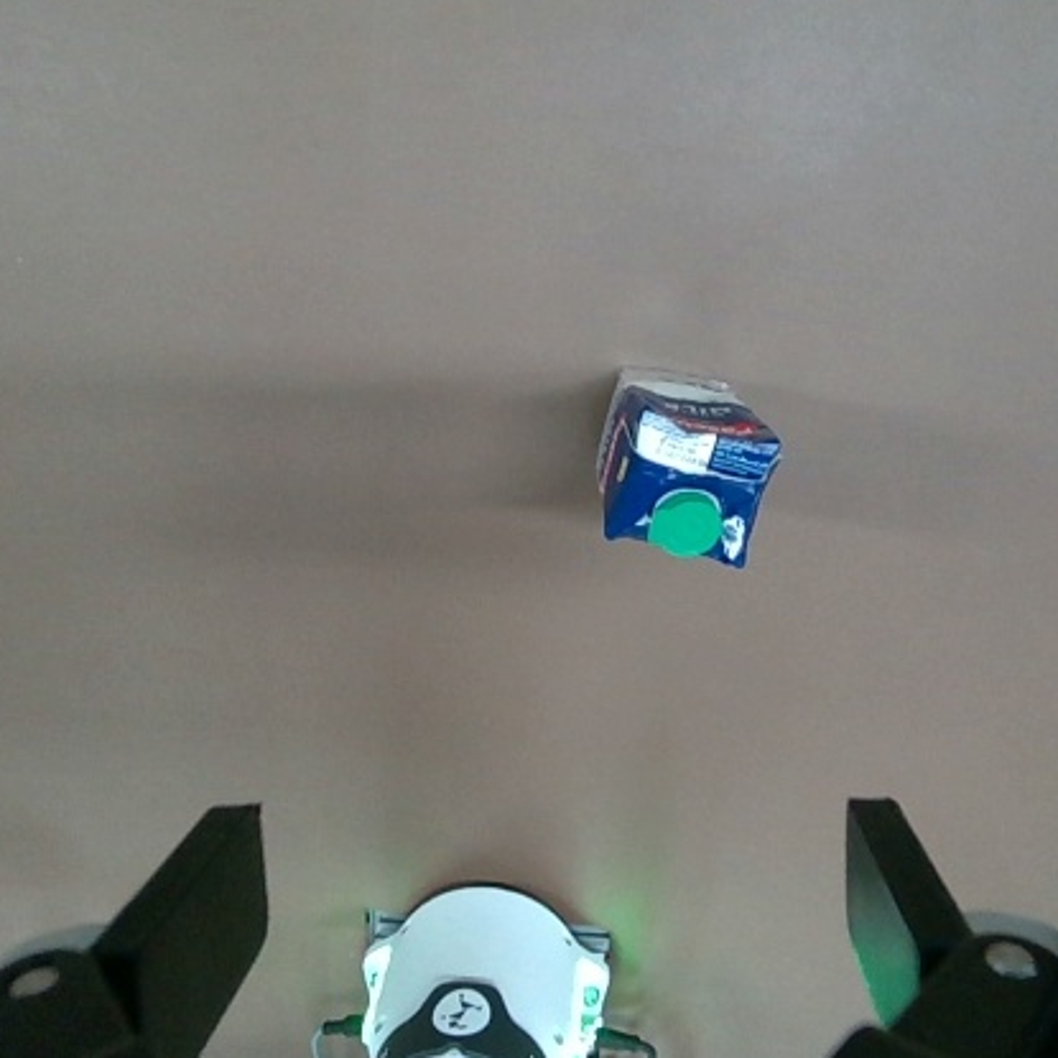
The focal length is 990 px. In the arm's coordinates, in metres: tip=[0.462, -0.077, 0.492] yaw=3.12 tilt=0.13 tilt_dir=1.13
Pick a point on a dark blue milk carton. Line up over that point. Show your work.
Dark blue milk carton: at (684, 455)
Going straight down, the gripper lands at: (627, 417)
Error right in the picture ≈ 0.027 m
Error up in the picture ≈ -0.007 m
Picture right, in the arm's axes = (cos(yaw), sin(yaw)) = (cos(3.12), sin(3.12)) = (-1.000, 0.022)
Picture up, in the arm's axes = (-sin(yaw), cos(yaw)) = (-0.022, -1.000)
Move = error right × picture right + error up × picture up = 0.027 × (-1.000, 0.022) + (-0.007) × (-0.022, -1.000) = (-0.027, 0.008) m
New position = tip + move = (0.462, -0.077) + (-0.027, 0.008) = (0.435, -0.069) m
Distance to move = √((-0.027)² + 0.008²) = 0.028 m
Lined up before moving (within 0.02 m)? 0.028 ≥ 0.02, so no
